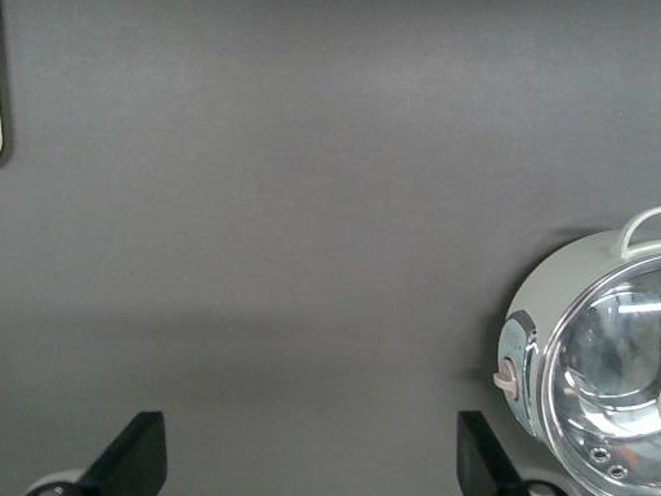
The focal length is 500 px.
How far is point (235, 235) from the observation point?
56.7 cm

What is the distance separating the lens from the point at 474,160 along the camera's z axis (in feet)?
1.762

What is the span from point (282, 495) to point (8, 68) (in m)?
0.592

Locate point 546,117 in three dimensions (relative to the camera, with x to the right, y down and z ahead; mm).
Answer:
(229, -138, 525)

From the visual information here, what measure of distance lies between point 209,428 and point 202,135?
347mm

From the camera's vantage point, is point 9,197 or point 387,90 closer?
point 387,90

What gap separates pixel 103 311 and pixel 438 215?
0.406 m

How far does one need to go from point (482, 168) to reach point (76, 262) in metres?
0.476

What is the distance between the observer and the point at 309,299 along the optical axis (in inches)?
22.53

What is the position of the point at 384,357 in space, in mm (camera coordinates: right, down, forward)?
(63, 127, 576)

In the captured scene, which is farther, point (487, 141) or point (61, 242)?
point (61, 242)

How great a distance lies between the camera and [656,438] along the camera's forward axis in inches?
19.11

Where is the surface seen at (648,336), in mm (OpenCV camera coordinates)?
(319, 89, 492)

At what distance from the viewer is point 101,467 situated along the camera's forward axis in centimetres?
12.0

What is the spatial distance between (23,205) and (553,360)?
58.9 centimetres

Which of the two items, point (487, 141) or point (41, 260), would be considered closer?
point (487, 141)

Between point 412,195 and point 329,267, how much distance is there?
0.123 m

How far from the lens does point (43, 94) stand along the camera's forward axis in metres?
0.560

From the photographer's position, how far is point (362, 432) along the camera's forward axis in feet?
1.941

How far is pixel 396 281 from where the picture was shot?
56.3 cm

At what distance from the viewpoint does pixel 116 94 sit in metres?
0.554
